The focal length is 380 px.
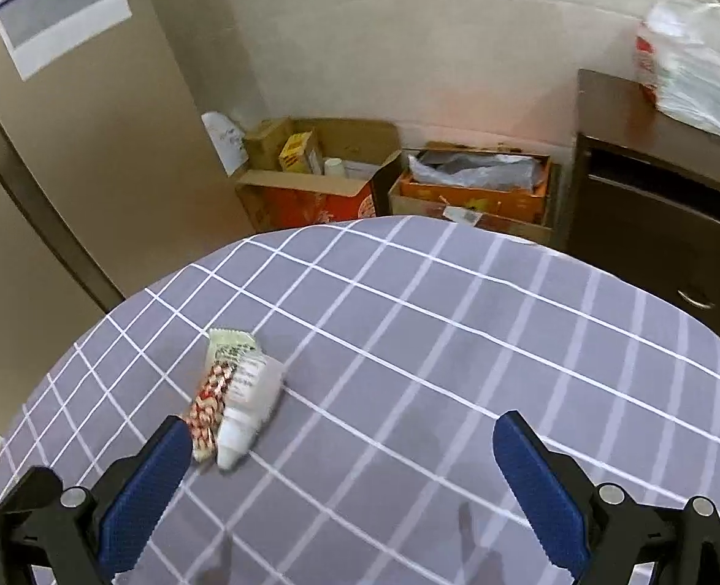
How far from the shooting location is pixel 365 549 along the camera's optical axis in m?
0.13

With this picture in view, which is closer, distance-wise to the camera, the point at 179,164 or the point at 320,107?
the point at 179,164

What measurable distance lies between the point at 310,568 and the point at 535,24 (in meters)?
0.99

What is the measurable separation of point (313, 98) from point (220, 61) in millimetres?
414

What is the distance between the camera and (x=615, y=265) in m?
0.54

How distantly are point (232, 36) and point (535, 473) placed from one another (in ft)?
4.62

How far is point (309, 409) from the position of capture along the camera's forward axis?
0.18 meters

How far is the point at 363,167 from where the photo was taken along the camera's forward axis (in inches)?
47.99

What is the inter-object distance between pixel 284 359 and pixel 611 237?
0.56 metres

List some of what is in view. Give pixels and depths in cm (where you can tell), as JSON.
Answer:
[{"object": "tube", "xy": [249, 403], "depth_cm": 16.7}, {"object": "wrapper", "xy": [217, 391], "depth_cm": 18.4}, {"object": "white plastic bag", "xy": [700, 71]}, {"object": "dark wooden cabinet", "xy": [697, 227]}]

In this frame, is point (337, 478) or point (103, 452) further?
point (103, 452)

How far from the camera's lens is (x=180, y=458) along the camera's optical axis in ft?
0.31

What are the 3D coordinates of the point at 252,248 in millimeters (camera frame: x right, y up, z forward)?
(-80, 33, 274)

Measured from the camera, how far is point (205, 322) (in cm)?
23.6

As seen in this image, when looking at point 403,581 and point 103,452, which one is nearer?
point 403,581

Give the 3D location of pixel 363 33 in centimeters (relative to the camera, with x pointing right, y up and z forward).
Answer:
(1.7, 71.5, 86.6)

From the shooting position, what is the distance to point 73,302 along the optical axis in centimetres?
65.0

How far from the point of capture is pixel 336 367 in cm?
19.7
